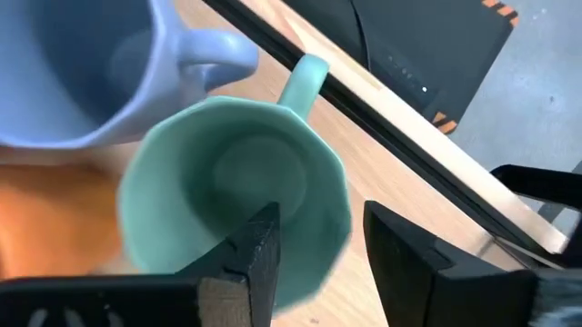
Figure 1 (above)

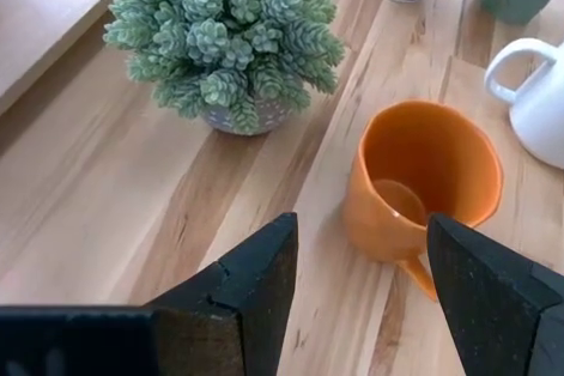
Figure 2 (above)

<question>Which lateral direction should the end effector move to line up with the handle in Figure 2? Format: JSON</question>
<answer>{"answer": "right"}</answer>
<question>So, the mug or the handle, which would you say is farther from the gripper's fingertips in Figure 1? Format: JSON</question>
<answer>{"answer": "mug"}</answer>
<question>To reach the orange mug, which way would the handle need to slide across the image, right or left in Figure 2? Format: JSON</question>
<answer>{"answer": "left"}</answer>
